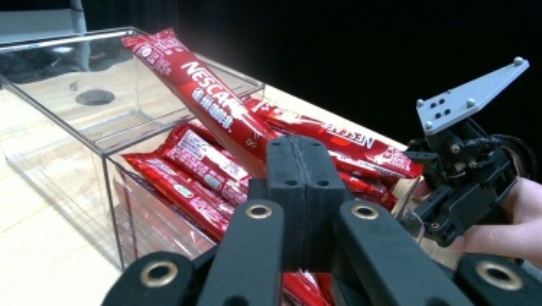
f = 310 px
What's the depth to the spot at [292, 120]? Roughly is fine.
23 cm
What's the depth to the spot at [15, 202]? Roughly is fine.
26 cm
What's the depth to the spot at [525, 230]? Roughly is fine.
25 cm
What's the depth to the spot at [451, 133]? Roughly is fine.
25 cm
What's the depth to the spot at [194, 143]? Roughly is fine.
21 cm
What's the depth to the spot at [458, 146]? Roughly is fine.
24 cm
